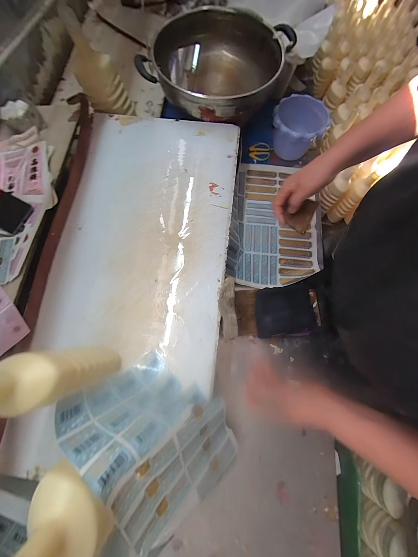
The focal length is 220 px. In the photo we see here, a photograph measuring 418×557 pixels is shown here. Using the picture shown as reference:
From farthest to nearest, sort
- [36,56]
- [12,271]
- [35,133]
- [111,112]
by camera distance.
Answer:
[36,56] > [111,112] > [35,133] > [12,271]

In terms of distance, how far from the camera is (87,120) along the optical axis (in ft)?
1.814

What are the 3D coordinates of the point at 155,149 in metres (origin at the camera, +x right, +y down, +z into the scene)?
(-0.129, -0.310, 0.528)

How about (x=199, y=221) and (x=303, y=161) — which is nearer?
(x=199, y=221)

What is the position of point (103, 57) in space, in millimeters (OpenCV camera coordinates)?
(-232, -488, 483)

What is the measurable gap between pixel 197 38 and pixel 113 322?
2.596 ft

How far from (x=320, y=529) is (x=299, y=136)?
912mm

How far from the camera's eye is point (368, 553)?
1.872 ft

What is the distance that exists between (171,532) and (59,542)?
0.688ft

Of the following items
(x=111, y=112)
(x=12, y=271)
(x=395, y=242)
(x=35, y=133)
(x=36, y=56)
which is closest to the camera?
(x=395, y=242)

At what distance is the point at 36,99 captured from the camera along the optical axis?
0.684 metres

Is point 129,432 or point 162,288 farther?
point 162,288

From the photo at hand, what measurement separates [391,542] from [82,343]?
0.844 meters

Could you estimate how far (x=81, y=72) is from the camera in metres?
0.499

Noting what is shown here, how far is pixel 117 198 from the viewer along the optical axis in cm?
50.8

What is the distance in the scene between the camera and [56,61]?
28.48 inches

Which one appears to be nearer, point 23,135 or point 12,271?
point 12,271

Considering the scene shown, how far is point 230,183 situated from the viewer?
20.40 inches

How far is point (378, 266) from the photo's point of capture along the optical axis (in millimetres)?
258

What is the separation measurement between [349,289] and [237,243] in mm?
325

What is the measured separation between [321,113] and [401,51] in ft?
2.715

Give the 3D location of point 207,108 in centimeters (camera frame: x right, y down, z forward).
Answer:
(-0.3, -40.4, 51.9)

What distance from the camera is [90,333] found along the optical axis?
43.3cm
